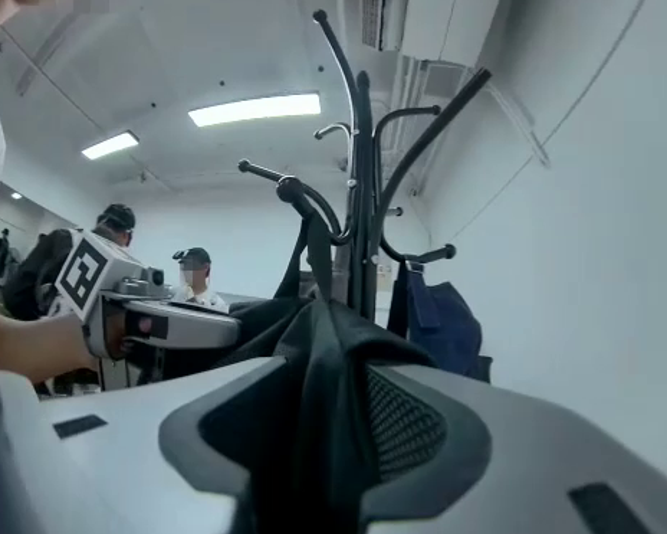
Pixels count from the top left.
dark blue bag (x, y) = (439, 324)
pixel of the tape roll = not visible
